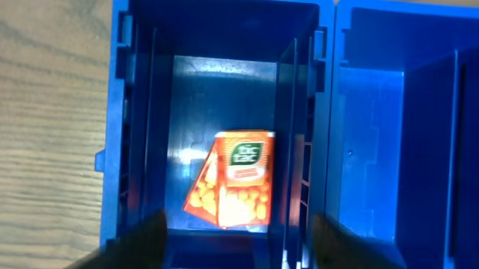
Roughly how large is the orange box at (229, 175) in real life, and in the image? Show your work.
Real size ≈ 6.0 cm
Opposite edges: (227, 227), (231, 131)
Size in the image = sqrt((231 - 227)^2 + (227 - 131)^2) = 96 px
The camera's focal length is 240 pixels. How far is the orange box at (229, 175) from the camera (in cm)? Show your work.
Depth = focal length * real size / size in the image = 240 * 6.0 / 96 = 15.0 cm
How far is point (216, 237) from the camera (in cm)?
18.2
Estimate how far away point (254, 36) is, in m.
0.143
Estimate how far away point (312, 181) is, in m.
0.106
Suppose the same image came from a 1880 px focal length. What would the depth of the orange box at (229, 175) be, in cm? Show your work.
Depth = focal length * real size / size in the image = 1880 * 6.0 / 96 = 117.5 cm
